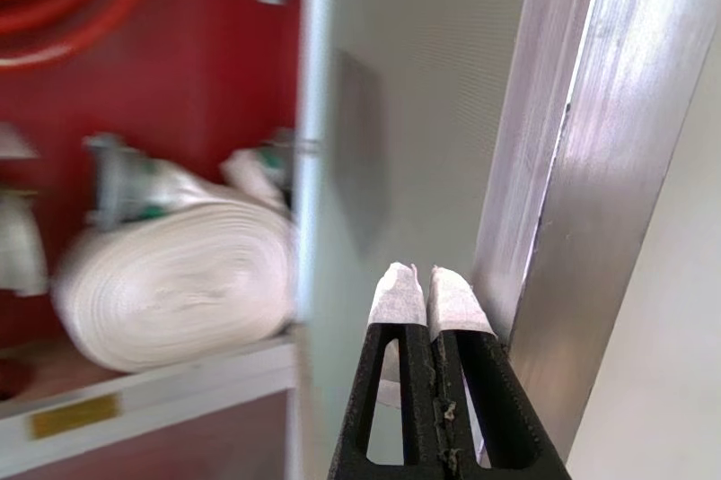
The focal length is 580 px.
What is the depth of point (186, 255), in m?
0.679
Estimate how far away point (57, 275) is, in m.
0.671
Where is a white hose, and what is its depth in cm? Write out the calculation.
Pixel: (174, 283)
Edges: (61, 318), (292, 253)
Size in pixels = √((292 − 61)² + (318 − 253)²) = 240 px
Actual size ≈ 27.6 cm
Depth = focal length × actual size / size in pixels = 580 × 27.6 / 240 = 66.7 cm
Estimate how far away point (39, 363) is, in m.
0.696
